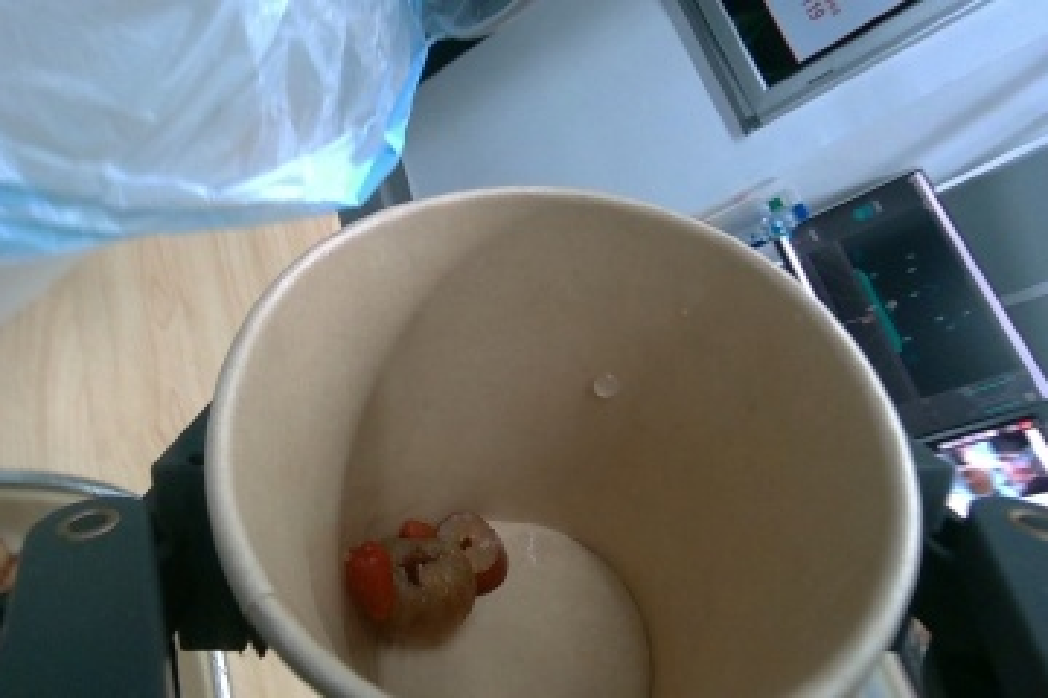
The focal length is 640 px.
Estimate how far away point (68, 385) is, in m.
0.310
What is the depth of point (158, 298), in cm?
37.2
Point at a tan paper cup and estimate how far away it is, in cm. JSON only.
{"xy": [531, 356], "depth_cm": 12.0}
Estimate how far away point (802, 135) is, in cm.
128.0
